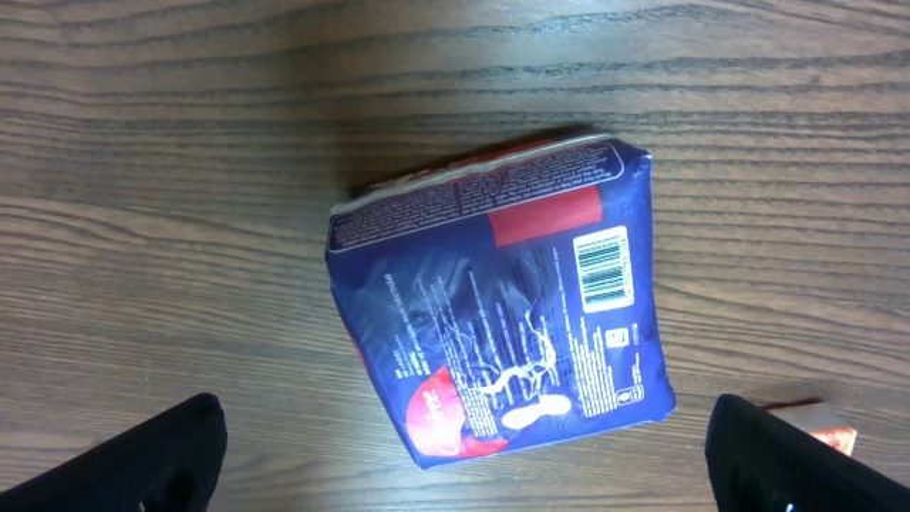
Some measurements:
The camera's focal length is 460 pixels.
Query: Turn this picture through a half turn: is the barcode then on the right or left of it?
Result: left
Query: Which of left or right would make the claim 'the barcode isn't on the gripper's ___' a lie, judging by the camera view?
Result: right
